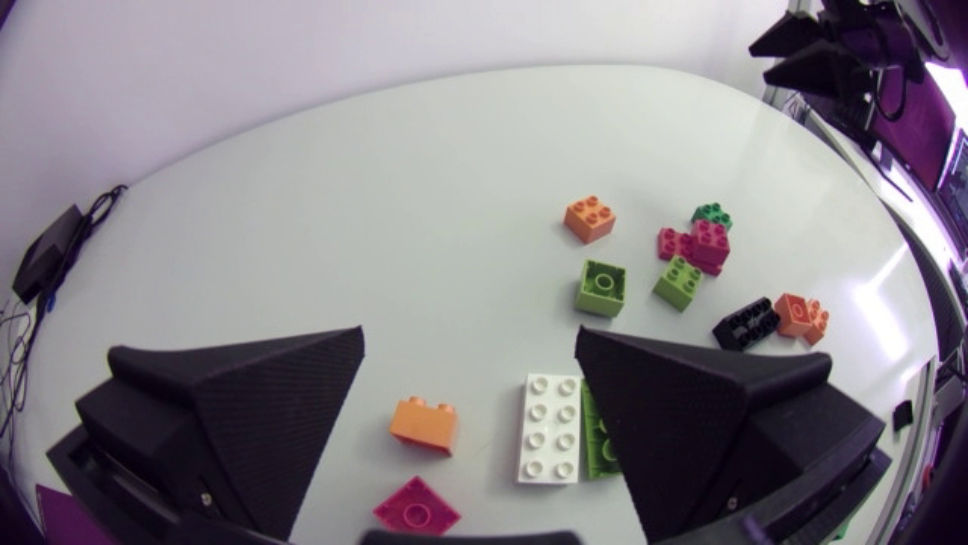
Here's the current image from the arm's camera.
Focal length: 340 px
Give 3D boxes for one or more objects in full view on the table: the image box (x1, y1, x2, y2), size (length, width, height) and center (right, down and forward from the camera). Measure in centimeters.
- green toy brick: [575, 259, 625, 316], [3.5, 3.2, 2.3], [8.2, 1.4, 23.4] cm
- green toy brick: [653, 256, 702, 312], [3.3, 3.0, 2.3], [15.2, 1.1, 23.9] cm

